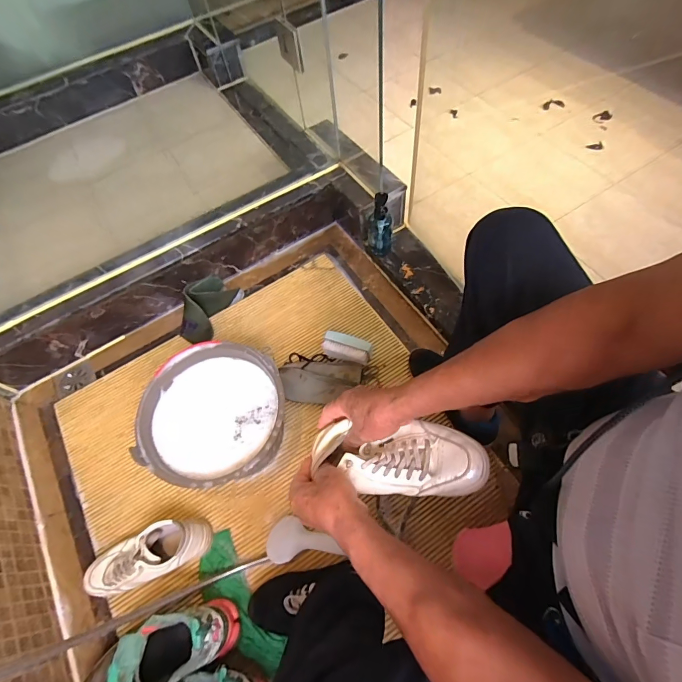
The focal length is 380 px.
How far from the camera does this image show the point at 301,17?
5.480ft

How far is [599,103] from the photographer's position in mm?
1315

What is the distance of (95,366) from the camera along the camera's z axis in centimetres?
104.2

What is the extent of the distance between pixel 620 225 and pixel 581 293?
957 millimetres

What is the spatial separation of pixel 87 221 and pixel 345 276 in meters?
0.858

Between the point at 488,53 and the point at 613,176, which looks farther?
the point at 488,53

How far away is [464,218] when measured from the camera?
1102 mm

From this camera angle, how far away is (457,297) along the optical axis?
1011mm

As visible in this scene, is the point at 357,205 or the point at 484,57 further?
the point at 484,57

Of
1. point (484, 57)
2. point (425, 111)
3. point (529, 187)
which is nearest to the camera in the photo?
point (529, 187)

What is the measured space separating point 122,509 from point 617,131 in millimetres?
1817

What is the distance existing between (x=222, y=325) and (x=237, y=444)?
39.4 cm

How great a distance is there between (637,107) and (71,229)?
1.907 meters

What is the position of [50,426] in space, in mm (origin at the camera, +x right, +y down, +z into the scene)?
(-737, 217, 977)

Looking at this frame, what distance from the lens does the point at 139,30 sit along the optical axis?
59.49 inches

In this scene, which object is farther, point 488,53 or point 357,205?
point 488,53

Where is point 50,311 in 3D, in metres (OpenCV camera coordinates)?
(-0.705, -0.070, 0.936)

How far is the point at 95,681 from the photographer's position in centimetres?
67.4

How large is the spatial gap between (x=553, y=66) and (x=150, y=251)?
1.483 meters

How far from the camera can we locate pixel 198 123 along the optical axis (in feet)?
4.783

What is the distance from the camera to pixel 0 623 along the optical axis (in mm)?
661

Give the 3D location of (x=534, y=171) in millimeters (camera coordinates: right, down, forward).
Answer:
(602, -527, 1186)

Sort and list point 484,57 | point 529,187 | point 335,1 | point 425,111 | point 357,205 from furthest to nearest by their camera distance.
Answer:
point 335,1
point 484,57
point 425,111
point 529,187
point 357,205
